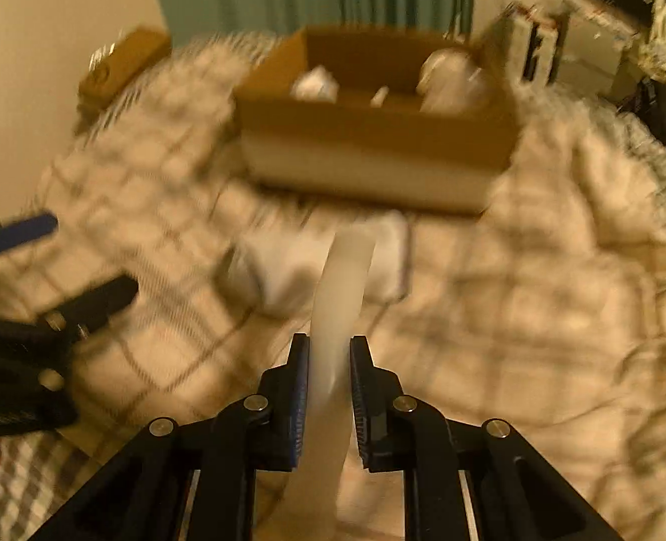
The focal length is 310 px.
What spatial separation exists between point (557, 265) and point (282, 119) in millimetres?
240

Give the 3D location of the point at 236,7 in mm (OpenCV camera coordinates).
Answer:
(-377, -1029, 839)

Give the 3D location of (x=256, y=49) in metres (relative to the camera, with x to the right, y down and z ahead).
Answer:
(-0.140, -0.404, 0.449)

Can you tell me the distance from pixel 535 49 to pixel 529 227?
1.736 metres

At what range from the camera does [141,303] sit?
0.173 m

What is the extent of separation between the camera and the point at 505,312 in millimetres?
192

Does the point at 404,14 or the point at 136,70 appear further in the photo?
the point at 404,14

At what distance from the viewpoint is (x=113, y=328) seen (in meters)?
0.152

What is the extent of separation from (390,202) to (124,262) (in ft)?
0.718

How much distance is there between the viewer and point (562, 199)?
237mm

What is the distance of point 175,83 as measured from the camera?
31.8 centimetres

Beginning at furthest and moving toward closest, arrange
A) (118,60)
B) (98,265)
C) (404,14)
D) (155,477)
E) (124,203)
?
(404,14) > (118,60) > (124,203) > (98,265) > (155,477)

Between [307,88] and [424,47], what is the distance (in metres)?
0.149

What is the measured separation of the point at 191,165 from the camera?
0.941ft

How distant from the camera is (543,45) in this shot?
1.043m

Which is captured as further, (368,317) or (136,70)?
(136,70)

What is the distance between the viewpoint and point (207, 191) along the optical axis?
0.274 m
